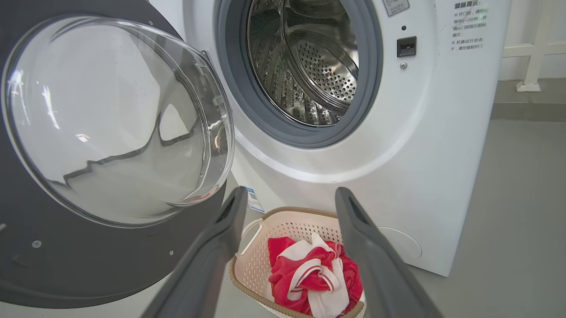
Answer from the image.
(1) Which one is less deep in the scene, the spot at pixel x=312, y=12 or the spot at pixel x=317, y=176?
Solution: The spot at pixel x=317, y=176
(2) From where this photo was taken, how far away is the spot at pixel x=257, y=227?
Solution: 56.2 centimeters
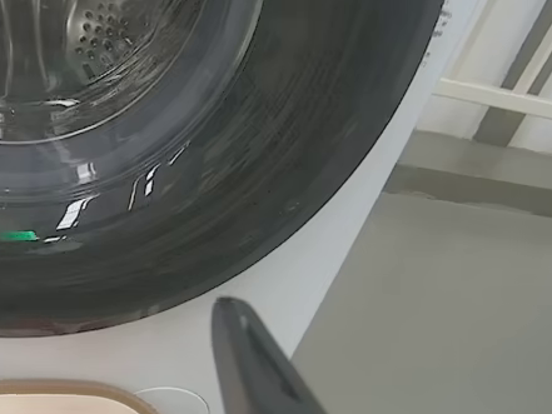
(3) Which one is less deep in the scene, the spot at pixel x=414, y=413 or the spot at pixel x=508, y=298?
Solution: The spot at pixel x=414, y=413
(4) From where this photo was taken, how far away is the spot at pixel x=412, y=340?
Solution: 97.7 centimeters
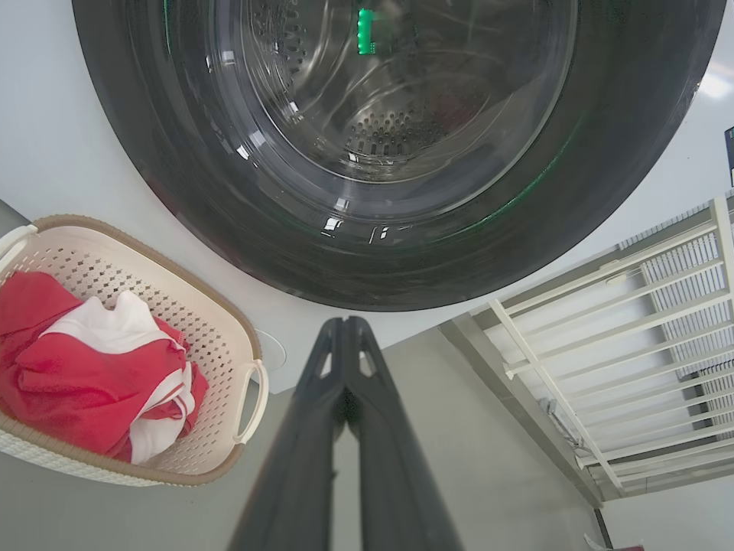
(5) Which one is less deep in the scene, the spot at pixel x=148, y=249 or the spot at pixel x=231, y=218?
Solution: The spot at pixel x=231, y=218
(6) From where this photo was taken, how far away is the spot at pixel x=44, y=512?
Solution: 34.5 centimeters
